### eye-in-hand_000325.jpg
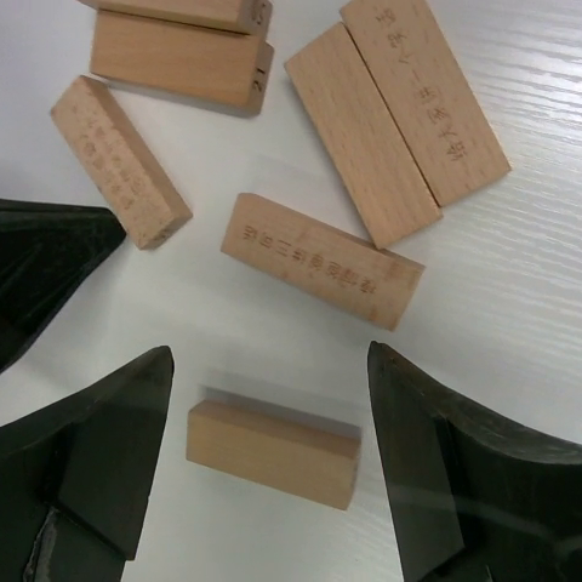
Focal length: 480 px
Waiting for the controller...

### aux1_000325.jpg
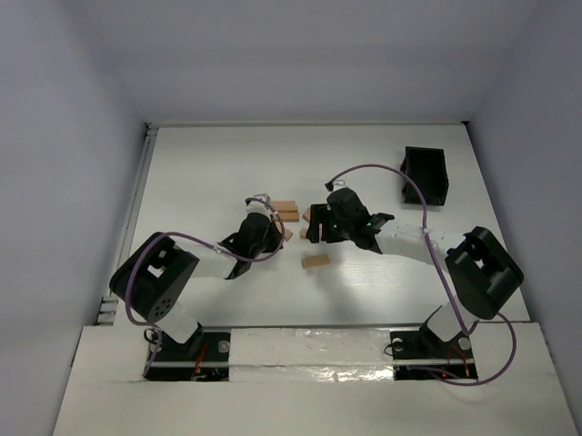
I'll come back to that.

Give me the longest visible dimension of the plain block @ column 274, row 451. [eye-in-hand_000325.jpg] Around 75 millimeters.
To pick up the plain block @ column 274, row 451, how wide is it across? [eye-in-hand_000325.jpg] Around 28 millimeters.
